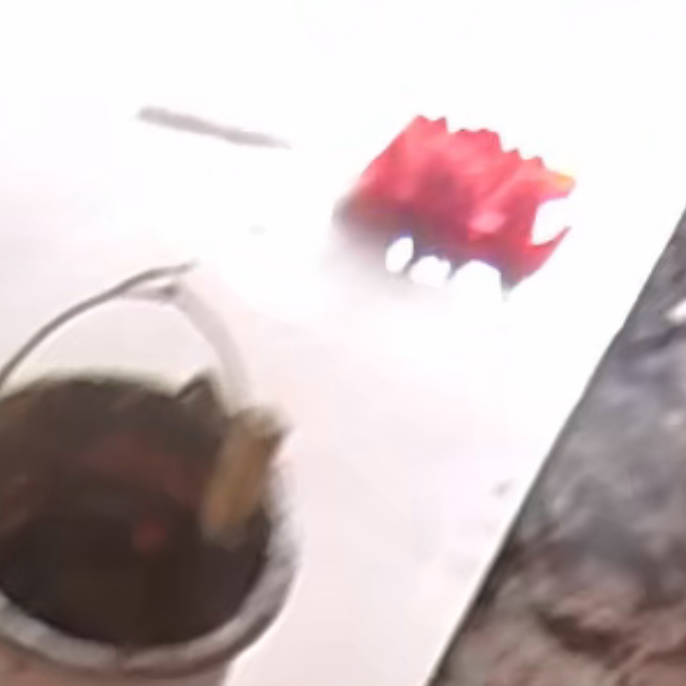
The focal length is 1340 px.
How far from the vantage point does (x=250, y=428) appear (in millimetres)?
846

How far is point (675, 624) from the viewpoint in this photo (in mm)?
1264

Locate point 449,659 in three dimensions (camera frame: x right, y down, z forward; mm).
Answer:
(84, 259, 1155)

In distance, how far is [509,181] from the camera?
1.614 m

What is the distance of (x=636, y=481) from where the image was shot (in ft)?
4.495

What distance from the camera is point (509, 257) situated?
1.610 metres

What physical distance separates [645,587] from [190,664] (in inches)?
21.86

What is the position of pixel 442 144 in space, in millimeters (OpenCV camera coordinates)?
(120, -243, 1644)

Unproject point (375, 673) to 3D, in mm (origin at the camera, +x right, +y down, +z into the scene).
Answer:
(23, 260, 1104)

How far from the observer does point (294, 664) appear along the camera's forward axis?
3.512 feet

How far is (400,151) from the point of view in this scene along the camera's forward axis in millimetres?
1651

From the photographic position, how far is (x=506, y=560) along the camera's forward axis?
1254 millimetres

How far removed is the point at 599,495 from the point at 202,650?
584 mm

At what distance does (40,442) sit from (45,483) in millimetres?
38

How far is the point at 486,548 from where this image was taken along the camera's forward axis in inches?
48.36

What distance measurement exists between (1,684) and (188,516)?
8.49 inches
